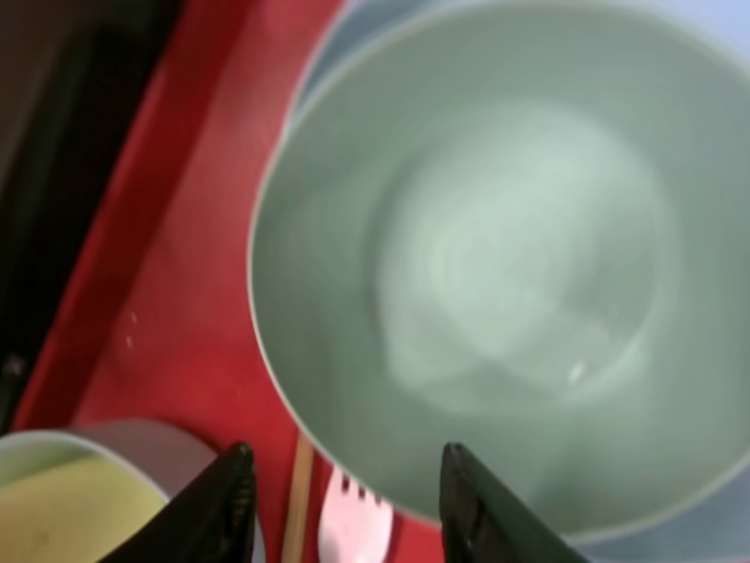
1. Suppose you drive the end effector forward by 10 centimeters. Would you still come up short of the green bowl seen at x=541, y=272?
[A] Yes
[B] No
[B] No
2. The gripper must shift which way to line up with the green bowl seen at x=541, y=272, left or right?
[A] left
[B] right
[B] right
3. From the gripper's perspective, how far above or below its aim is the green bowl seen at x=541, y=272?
up 1.2 centimeters
